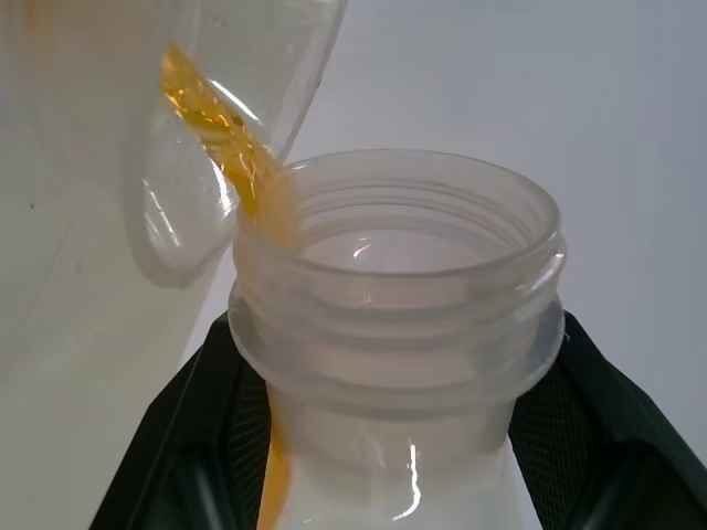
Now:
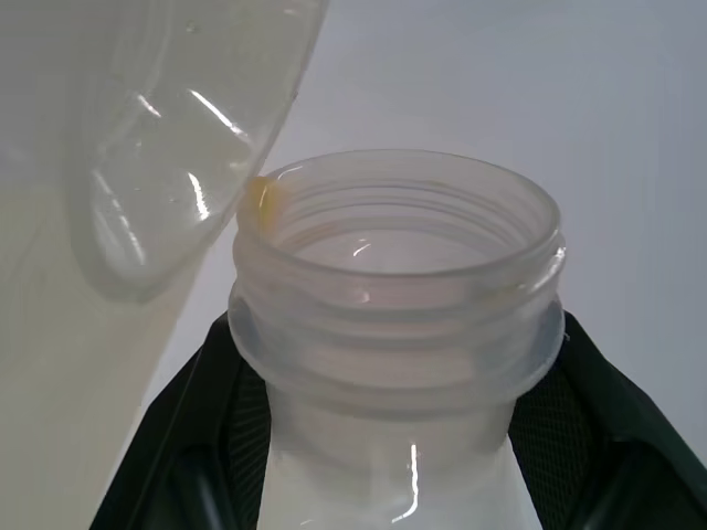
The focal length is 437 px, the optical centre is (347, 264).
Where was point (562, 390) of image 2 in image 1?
on the gripper
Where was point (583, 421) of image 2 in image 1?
on the gripper
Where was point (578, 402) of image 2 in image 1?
on the gripper
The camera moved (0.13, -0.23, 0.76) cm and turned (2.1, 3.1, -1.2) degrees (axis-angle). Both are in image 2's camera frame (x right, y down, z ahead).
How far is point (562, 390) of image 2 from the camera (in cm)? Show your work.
Match in image 1: it moves with the camera, so can't triangulate
Estimated depth ~ 6.7 cm
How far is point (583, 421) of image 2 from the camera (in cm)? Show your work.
Match in image 1: it moves with the camera, so can't triangulate
Estimated depth ~ 6.3 cm
